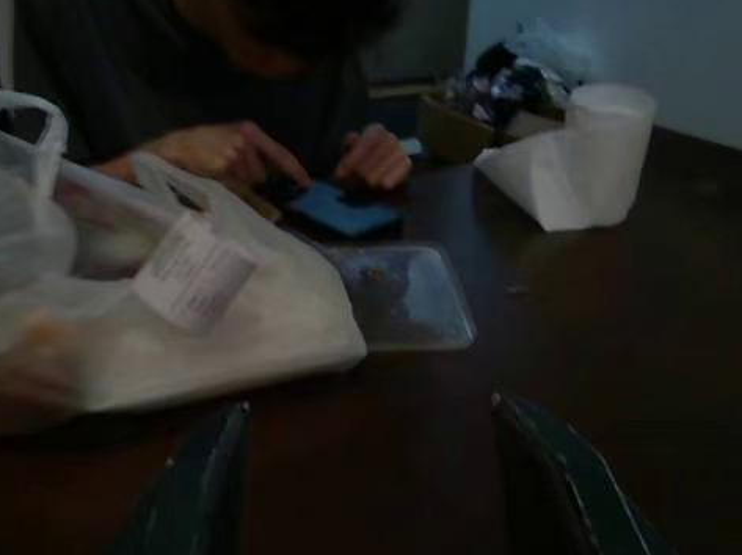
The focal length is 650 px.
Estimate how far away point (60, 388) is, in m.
0.36
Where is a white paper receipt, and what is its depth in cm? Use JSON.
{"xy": [195, 272], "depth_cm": 35.5}
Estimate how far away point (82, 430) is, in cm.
38.6
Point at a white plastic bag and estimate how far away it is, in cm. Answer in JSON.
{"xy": [24, 245], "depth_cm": 38.4}
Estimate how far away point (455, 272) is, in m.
0.54
